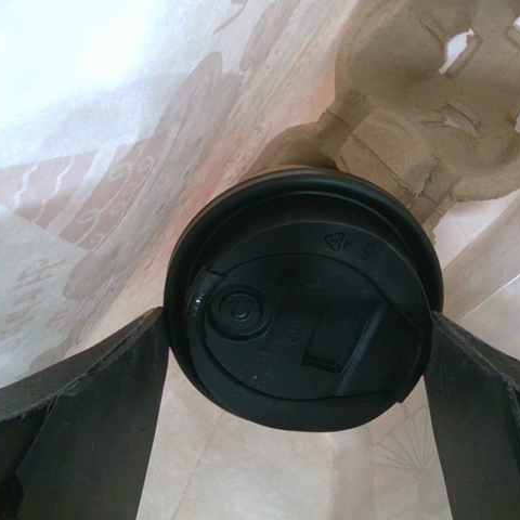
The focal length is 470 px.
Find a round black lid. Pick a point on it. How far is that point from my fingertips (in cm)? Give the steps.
Where the fingertips would meet: pixel (297, 322), depth ≈ 14.9 cm
Round black lid: pixel (304, 278), depth ≈ 12.5 cm
Forward = object depth − fingertip depth = 12.5 − 14.9 = -2.4 cm
Right of the fingertips ≈ 0.2 cm
Down from the fingertips ≈ -1.4 cm
Straight-line distance = √(forward² + right² + down²) = √((-2.4)² + 0.2² + (-1.4)²) = 2.8 cm
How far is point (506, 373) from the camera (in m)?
0.094
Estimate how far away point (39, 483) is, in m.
0.073
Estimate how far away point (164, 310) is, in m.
0.137
